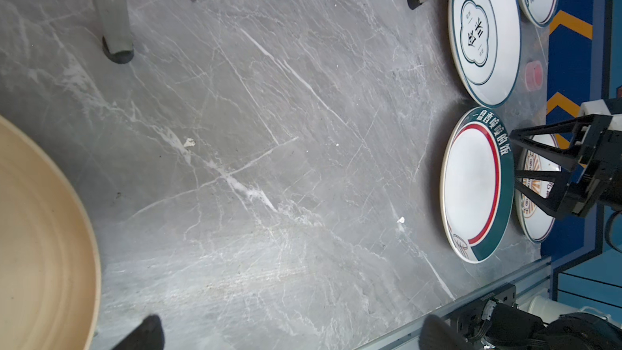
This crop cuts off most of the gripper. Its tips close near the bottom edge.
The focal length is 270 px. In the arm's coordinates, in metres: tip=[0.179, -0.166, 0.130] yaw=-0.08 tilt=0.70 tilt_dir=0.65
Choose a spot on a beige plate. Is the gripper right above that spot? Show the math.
Beige plate: pixel (12, 265)
Going straight down, the gripper lands at: (204, 250)
Gap right in the image ~ -0.101 m
Gap up in the image ~ 0.006 m, after correcting for the viewing angle (in raw pixels, the point is below the landing spot)
Image right, in the arm's axes = (cos(yaw), sin(yaw)) = (cos(-0.08), sin(-0.08)) = (0.997, -0.080)
Image up, in the arm's axes = (-sin(yaw), cos(yaw)) = (0.080, 0.997)
Move = gap right * image right + gap up * image up = -0.101 * (0.997, -0.080) + 0.006 * (0.080, 0.997) = (-0.100, 0.014) m
Target = tip + move = (0.179, -0.166) + (-0.100, 0.014) = (0.079, -0.152) m
Length of the move = sqrt((-0.100)**2 + 0.014**2) = 0.101 m
Lined up (within 0.02 m)? 0.101 >= 0.02, so no
